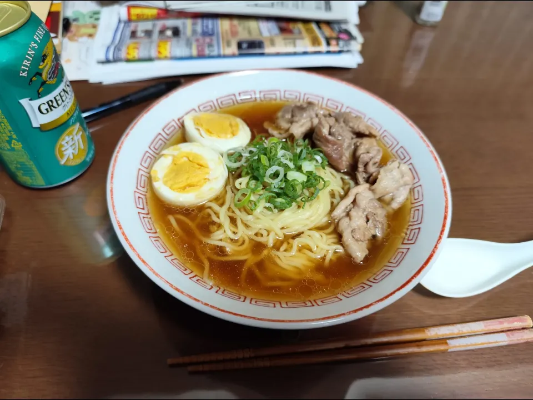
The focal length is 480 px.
Calculate the distance from the newspaper at (221, 39) to the wooden chopstick at (364, 340). Tell me briefly.
=> 11.6 inches
Along the viewing direction, how far away is the spot at (83, 338)? Tell me briefly.
=> It's roughly 10.1 inches from the lens.
Determine whether the wooden chopstick at (364, 340) is positioned farther from the camera than the black pen.
=> Nope
Compared with the spot at (353, 249), is the newspaper at (221, 39) farther from the camera?
=> Yep
Please report the distance between the lens and the sliced pork at (359, 220). Tell me briefly.
=> The sliced pork at (359, 220) sits about 11.8 inches away.
the camera and the spot at (78, 296) less than 5.3 inches apart?
=> Nope
What's the z-distance of the spot at (0, 119) from the camera? Tell me briefly.
=> That's 10.3 inches.
